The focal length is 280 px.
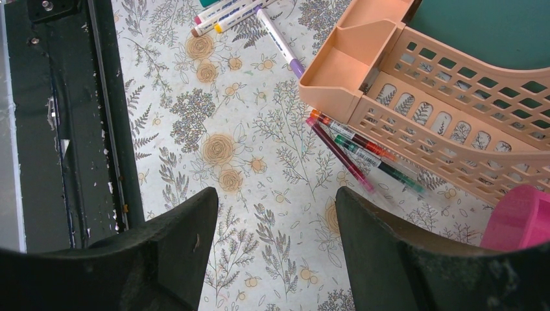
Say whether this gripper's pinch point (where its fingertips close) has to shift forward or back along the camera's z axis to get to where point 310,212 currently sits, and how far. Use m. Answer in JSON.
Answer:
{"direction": "forward", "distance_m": 0.176}

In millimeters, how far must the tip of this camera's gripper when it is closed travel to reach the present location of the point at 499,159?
188

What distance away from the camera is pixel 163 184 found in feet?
1.141

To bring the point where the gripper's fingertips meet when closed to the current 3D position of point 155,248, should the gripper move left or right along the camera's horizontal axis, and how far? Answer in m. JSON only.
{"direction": "left", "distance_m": 0.032}

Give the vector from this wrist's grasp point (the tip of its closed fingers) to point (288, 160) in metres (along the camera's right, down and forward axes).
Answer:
(0.014, -0.016, 0.189)

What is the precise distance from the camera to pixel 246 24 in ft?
1.239

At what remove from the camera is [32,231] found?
1.142 feet

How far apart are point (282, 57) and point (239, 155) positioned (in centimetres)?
14.1

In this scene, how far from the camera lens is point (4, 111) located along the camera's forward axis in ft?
1.266

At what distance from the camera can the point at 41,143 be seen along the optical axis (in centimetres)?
37.1

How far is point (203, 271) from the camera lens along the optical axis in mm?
123

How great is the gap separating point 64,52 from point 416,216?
514 millimetres

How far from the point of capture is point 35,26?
405mm

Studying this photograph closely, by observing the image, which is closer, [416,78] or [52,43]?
[416,78]

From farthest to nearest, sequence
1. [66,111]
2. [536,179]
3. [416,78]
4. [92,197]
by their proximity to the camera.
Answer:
1. [66,111]
2. [92,197]
3. [416,78]
4. [536,179]

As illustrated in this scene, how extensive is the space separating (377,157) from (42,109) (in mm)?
446

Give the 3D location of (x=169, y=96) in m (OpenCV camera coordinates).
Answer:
(-0.143, -0.082, 0.369)

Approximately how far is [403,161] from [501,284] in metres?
0.295

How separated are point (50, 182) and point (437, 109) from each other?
491 millimetres

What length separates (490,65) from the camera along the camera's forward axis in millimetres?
246

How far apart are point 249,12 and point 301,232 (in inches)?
11.64

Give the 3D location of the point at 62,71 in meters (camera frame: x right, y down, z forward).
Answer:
(-0.302, -0.123, 0.390)

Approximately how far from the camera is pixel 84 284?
50 mm

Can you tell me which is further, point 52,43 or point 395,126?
point 52,43

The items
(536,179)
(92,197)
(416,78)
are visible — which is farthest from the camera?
(92,197)

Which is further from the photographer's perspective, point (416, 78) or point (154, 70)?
point (154, 70)

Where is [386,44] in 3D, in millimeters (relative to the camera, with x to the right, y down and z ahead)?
(102, -107, 261)
